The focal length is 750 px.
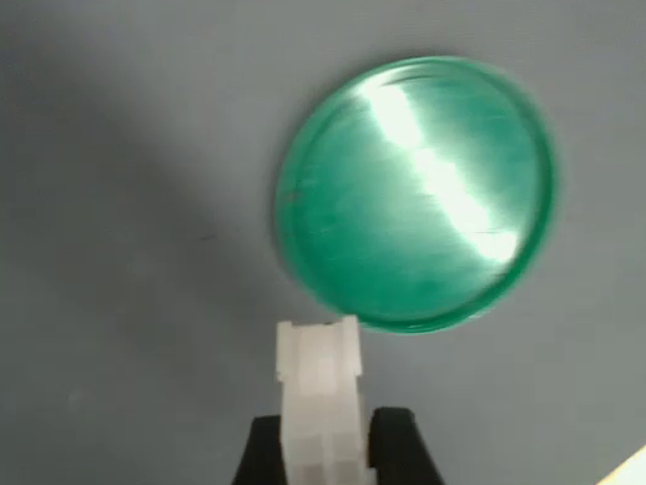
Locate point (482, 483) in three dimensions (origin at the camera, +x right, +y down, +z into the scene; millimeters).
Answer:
(58, 88, 280)

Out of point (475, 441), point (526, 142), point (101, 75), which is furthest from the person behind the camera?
point (475, 441)

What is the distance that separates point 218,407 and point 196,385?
11 millimetres

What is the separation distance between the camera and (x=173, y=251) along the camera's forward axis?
9.13 inches

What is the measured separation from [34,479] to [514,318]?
0.17 meters

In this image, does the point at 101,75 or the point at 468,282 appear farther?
the point at 468,282

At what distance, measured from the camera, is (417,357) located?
258 mm

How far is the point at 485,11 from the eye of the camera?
0.737ft

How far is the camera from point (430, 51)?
226 millimetres

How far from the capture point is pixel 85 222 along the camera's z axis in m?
0.23

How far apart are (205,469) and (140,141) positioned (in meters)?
0.12

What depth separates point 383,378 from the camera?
25.9 cm

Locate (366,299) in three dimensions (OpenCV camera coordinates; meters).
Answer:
(0.014, 0.019, 0.245)

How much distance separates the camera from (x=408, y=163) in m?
0.23

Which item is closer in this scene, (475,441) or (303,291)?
(303,291)

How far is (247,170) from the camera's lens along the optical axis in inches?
8.97

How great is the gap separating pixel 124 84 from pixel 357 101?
0.07 metres

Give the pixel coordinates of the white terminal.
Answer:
(321, 432)
